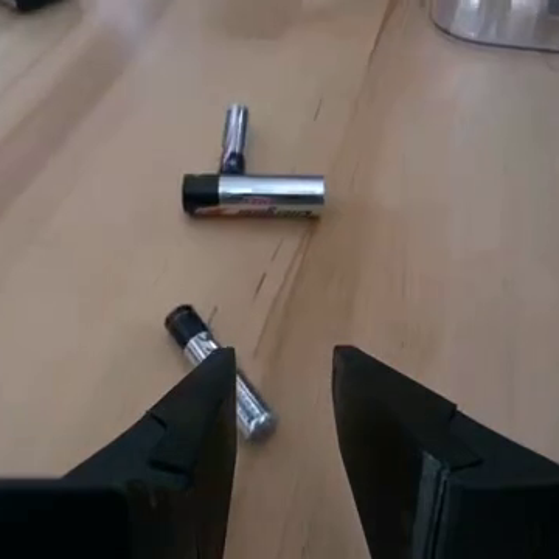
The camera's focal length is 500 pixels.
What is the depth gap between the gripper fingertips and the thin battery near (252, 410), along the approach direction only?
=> 0.013m more.
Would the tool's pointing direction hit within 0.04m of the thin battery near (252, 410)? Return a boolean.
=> true
